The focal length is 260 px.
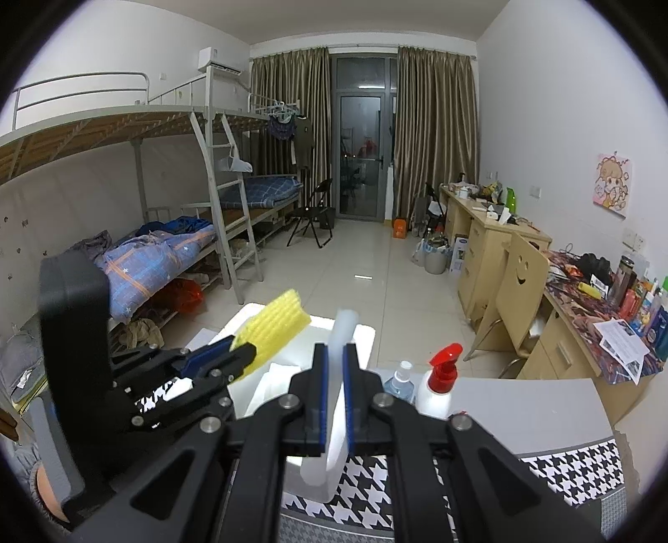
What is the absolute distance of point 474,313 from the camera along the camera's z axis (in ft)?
5.45

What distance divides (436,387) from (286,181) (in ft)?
11.33

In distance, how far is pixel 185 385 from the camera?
20.4 cm

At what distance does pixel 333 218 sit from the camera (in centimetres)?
342.6

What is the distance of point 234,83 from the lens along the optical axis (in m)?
2.63

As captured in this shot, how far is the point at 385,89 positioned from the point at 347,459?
3.94 meters

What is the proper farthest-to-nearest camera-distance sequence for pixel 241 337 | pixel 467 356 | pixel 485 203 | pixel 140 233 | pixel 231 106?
pixel 231 106
pixel 485 203
pixel 140 233
pixel 467 356
pixel 241 337

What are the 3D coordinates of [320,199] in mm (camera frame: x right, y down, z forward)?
(-181, -1051, 3062)

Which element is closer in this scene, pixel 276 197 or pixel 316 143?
pixel 276 197

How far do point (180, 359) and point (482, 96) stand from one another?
3905 mm

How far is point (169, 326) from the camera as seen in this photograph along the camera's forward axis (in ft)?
5.23

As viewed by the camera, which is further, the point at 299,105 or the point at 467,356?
the point at 299,105

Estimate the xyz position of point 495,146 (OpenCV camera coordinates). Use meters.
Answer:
(1.849, -1.579, 2.190)

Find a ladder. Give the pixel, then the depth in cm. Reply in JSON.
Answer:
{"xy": [227, 201], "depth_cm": 282.8}

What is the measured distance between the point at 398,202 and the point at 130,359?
3588mm

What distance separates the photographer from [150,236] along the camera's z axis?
1195mm

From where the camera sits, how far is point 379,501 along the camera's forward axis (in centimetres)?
23.2

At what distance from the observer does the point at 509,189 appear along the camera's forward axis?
184.6cm

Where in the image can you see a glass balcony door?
(361, 156)
